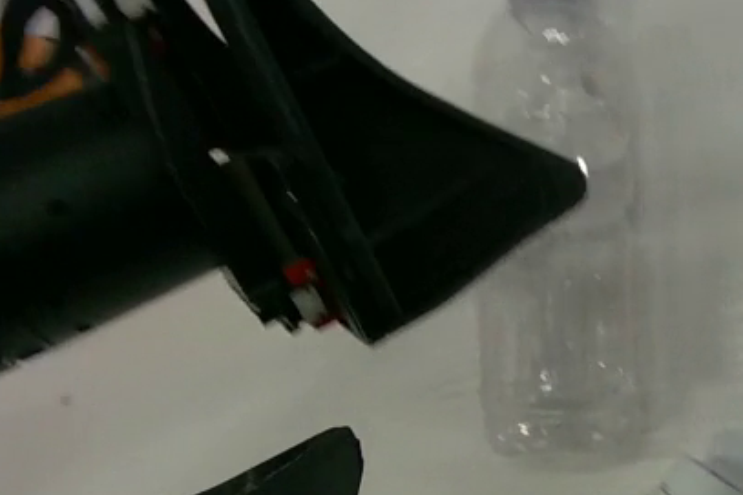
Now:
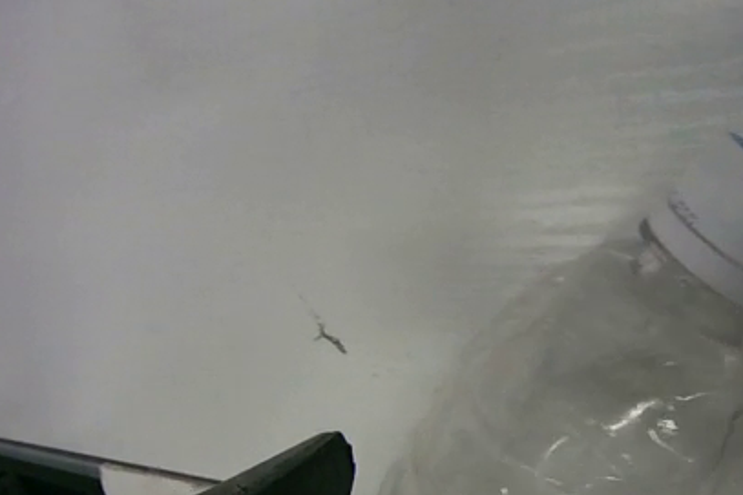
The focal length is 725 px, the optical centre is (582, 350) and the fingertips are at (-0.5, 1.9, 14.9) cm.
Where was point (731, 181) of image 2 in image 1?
[692, 477]
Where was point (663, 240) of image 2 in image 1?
out of view
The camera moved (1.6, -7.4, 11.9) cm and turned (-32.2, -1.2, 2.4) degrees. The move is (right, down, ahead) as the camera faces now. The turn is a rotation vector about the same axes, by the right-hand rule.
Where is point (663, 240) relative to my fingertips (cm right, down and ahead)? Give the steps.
In image 1: out of view, so can't triangulate
Depth ≈ 15.1 cm
Right of the camera = (x - centre x) · depth / focal length = (663 - 582) · 15.1 / 725 = 1.7 cm
Down from the camera = (y - centre y) · depth / focal length = (240 - 350) · 15.1 / 725 = -2.3 cm
Offset = (right, down, depth) - fingertips = (1.7, -2.3, 15.1) - (-0.5, 1.9, 14.9) = (2.2, -4.2, 0.2) cm
Between the fingers? no
